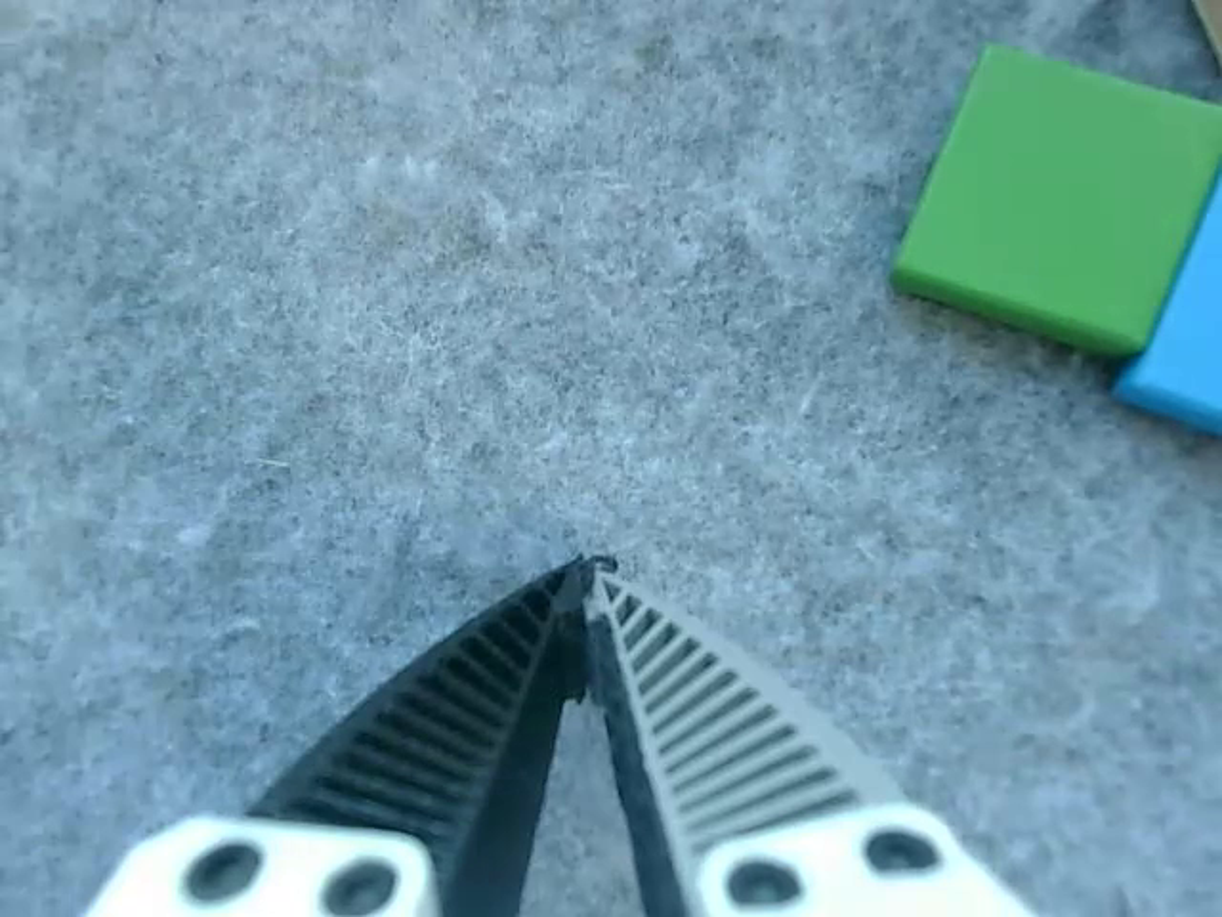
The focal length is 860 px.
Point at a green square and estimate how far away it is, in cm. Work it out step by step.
Pixel: (1066, 190)
Endpoints: (1020, 326), (1101, 75)
Size in the image = sqrt((1101 - 1020)^2 + (326 - 75)^2) = 264 px
Actual size: about 3.6 cm
Distance from the camera = focal length * actual size / size in the image = 860 * 3.6 / 264 = 11.7 cm
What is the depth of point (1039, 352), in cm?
12.7
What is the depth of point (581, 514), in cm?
13.4
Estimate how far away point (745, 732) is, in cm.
8.7
